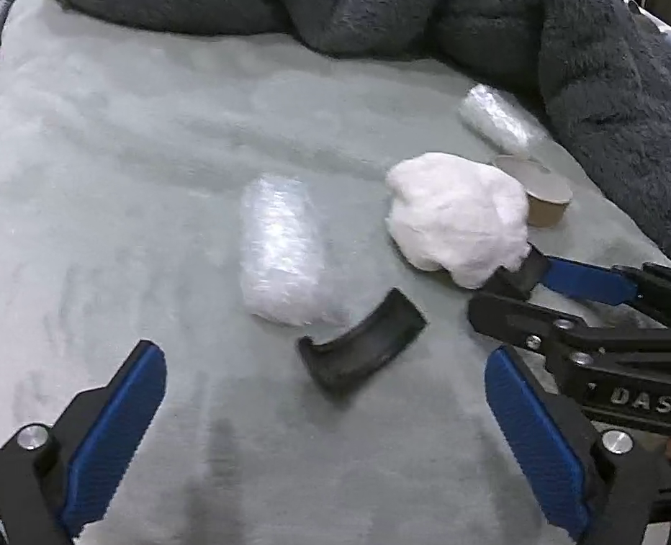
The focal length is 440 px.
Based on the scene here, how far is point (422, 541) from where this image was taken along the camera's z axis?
0.133 metres

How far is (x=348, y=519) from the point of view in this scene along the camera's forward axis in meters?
0.135

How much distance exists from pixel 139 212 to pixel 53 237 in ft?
0.154

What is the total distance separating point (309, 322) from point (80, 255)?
111mm

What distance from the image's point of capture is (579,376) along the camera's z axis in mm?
121

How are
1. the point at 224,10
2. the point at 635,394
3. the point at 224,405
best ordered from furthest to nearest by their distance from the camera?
the point at 224,10 > the point at 224,405 > the point at 635,394

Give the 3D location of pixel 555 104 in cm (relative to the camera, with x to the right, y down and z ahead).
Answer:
(18.4, -13.4, 31.6)

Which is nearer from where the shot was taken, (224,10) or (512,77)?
(224,10)

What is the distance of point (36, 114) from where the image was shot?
0.238 m

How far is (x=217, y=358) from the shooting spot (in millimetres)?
163

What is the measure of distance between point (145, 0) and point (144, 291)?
26.8cm

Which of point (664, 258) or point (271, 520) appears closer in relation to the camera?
point (271, 520)

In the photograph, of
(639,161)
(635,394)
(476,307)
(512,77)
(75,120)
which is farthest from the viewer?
(512,77)

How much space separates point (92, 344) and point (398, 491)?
13.0cm

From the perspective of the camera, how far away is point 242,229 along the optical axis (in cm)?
20.4

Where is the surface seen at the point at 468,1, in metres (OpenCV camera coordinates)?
(0.114, -0.223, 0.308)

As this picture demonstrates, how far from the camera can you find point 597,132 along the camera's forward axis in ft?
0.952

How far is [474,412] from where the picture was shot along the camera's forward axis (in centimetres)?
16.8

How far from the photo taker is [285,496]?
0.137 metres

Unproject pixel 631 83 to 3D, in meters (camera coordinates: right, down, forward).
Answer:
(0.233, -0.140, 0.265)

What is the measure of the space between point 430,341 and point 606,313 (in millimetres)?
113

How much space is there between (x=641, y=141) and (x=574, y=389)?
9.82 inches

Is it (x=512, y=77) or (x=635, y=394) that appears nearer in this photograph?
(x=635, y=394)
